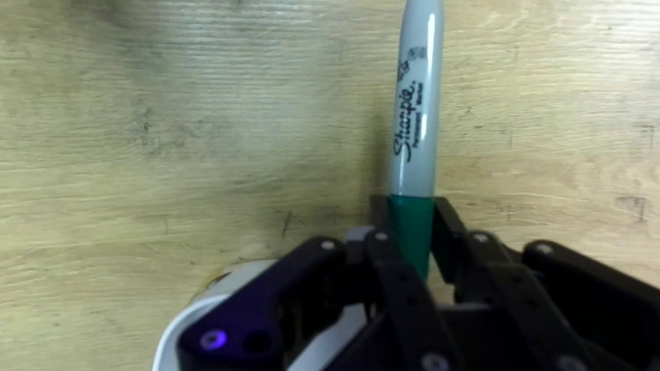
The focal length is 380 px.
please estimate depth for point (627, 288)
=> 103 millimetres.
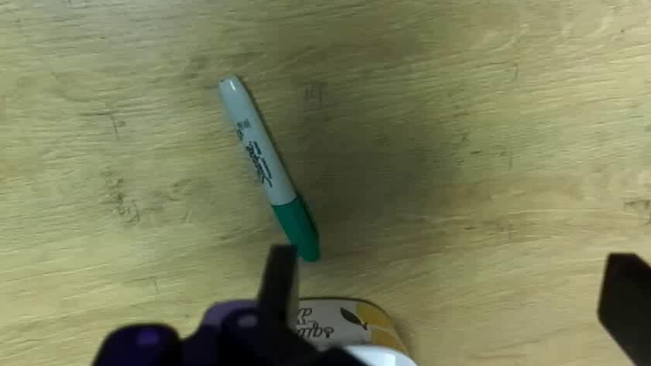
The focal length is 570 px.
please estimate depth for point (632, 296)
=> 143 millimetres.
